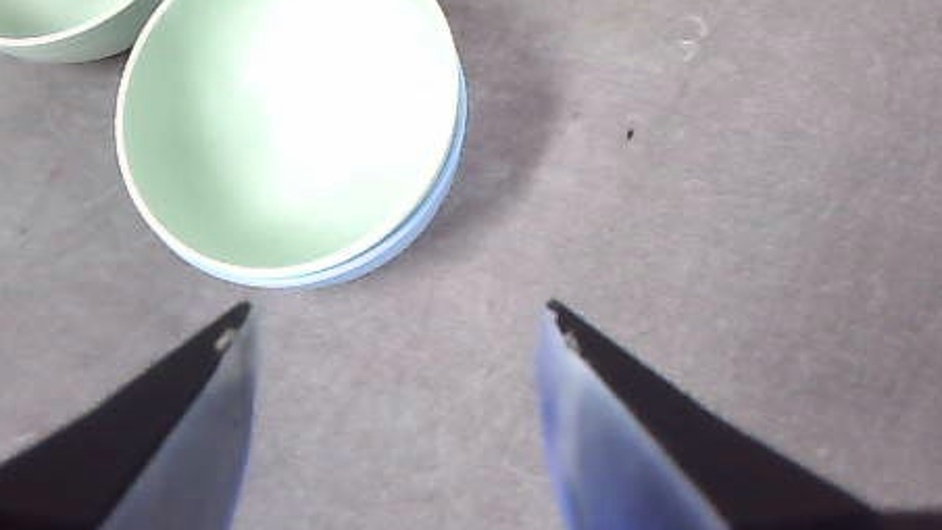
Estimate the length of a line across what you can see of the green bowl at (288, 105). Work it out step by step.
Physical size ≈ 13.2 cm
Edge pixels: (139, 205), (437, 6)
Apparent size = √((437 − 139)² + (205 − 6)²) = 358 px
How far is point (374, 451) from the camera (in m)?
0.357
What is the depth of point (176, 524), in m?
0.095
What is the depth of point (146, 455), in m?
0.087
